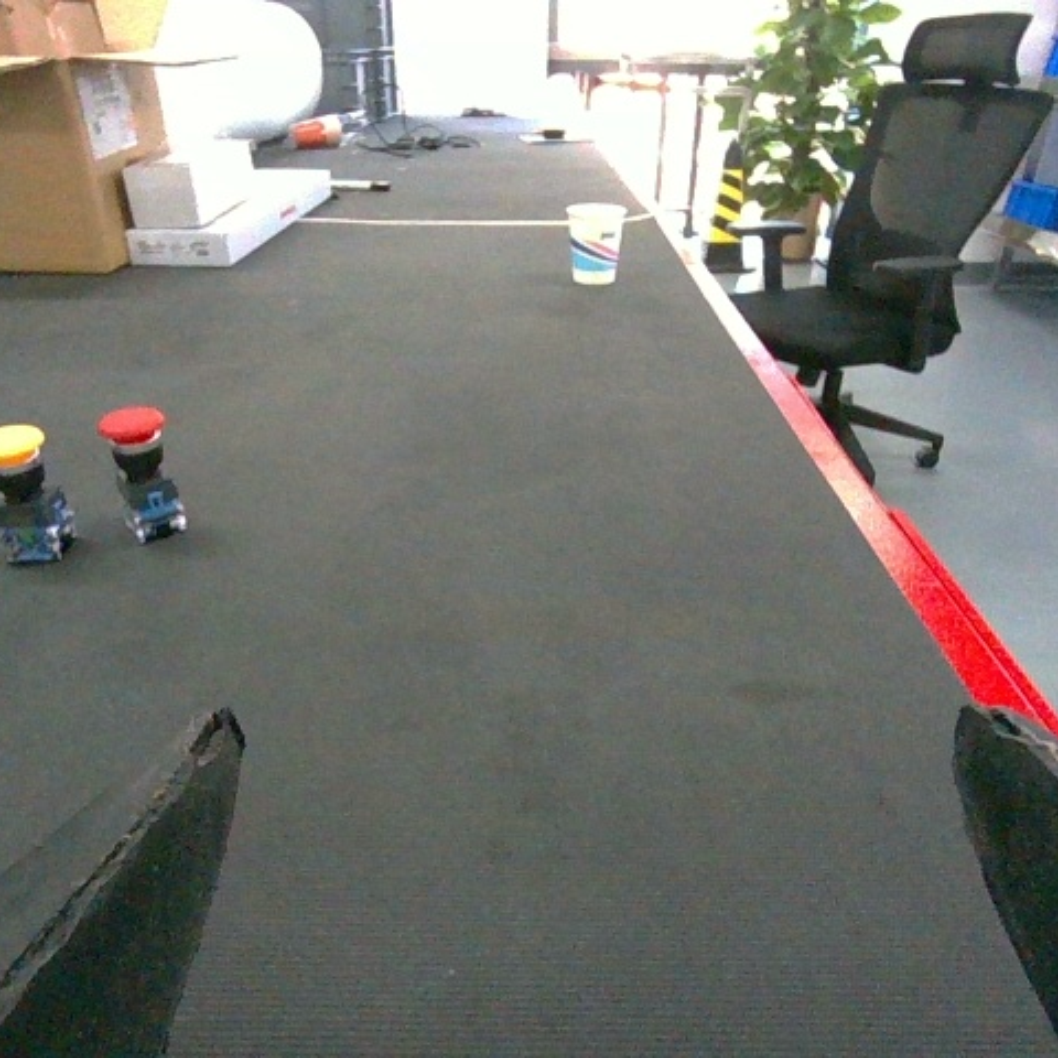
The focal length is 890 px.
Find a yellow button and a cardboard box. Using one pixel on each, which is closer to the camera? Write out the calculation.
Yellow button: pixel (5, 446), depth: about 50.6 cm
Cardboard box: pixel (186, 188), depth: about 115.0 cm
Comparison: 50.6 < 115.0
Closer to the camera: yellow button
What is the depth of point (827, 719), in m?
0.43
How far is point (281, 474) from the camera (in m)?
0.66
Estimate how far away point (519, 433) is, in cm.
73.1
